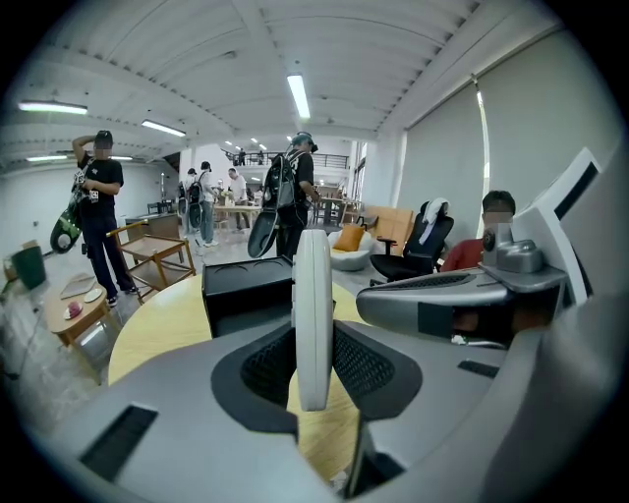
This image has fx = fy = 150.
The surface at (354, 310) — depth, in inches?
15.6
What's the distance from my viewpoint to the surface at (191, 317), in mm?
299
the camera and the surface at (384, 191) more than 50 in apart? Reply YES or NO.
YES.
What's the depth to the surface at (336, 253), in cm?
237.2
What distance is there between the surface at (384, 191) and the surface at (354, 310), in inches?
132.9
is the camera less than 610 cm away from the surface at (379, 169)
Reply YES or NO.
YES.
